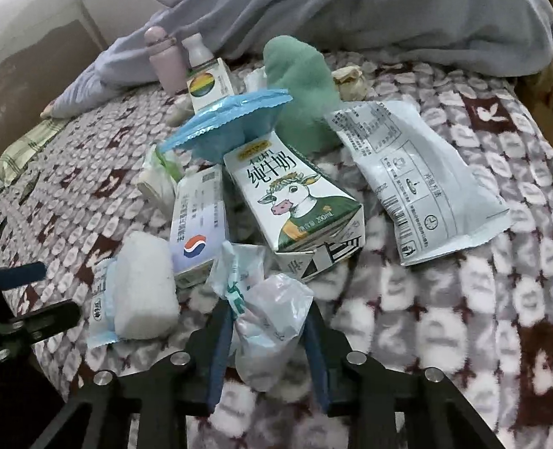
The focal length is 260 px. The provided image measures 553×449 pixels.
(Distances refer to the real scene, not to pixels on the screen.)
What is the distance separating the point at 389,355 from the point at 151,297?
126 millimetres

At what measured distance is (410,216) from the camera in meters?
0.12

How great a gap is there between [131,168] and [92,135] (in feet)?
1.13

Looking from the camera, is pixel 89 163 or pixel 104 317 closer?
pixel 104 317

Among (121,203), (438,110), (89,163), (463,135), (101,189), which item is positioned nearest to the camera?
(463,135)

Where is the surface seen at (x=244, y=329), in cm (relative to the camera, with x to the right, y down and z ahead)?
(-1.3, 4.4, 10.3)

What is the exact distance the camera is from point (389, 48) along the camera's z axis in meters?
0.27

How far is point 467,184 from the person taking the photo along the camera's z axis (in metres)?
0.11

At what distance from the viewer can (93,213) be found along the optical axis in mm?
287

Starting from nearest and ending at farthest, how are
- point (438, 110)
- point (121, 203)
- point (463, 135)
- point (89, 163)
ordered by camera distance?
point (463, 135), point (438, 110), point (121, 203), point (89, 163)

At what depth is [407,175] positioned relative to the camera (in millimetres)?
128

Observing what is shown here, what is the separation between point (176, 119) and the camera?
324 millimetres

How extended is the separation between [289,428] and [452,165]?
0.15 metres

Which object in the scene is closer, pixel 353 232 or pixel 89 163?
pixel 353 232

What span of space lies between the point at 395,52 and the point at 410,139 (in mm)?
241

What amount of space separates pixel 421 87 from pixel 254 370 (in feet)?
0.97

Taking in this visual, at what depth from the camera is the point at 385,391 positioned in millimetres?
58

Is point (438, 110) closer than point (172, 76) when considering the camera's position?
Yes

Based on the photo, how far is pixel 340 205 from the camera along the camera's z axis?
119 millimetres

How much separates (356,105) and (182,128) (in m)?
0.12

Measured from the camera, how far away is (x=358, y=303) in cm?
11.7

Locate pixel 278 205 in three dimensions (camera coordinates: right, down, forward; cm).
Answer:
(0.1, -1.0, 13.3)

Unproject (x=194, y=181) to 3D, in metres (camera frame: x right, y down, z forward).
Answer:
(-0.072, -0.039, 0.222)
